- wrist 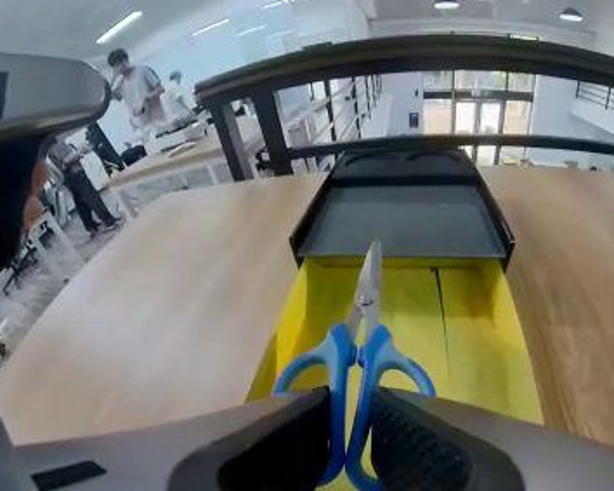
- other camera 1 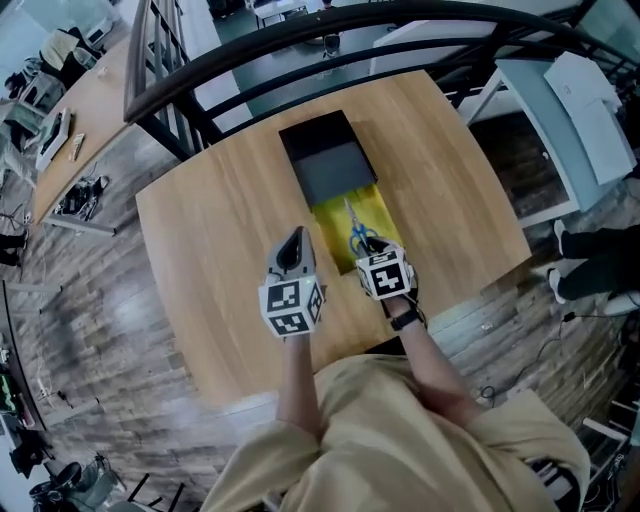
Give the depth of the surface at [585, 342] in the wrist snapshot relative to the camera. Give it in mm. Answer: 143
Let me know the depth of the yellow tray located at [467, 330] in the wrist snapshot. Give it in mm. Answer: 193
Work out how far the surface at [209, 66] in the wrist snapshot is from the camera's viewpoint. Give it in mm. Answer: 4659
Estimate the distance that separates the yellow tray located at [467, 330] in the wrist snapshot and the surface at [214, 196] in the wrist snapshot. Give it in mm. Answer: 575
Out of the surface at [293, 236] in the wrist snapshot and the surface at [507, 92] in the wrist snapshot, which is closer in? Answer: surface at [293, 236] in the wrist snapshot
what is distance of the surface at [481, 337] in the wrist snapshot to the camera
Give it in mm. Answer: 183
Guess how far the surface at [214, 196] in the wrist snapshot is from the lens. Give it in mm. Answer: 606
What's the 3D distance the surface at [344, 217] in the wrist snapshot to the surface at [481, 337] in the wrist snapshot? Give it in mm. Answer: 180
